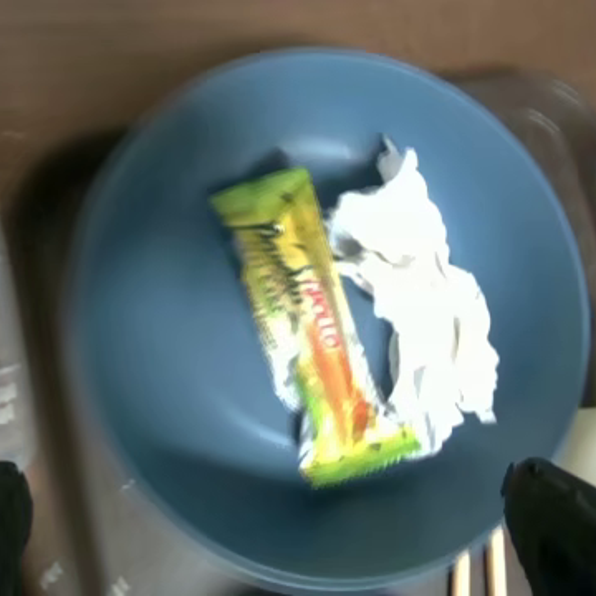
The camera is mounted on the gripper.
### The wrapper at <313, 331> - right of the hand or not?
yes

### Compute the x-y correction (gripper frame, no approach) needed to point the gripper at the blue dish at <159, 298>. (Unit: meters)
left 0.042 meters, down 0.025 meters

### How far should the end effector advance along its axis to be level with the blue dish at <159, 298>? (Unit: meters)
0.128 meters

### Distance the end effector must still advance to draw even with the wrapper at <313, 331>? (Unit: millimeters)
119 millimeters

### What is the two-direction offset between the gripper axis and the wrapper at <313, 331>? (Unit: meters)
right 0.021 meters, down 0.036 meters

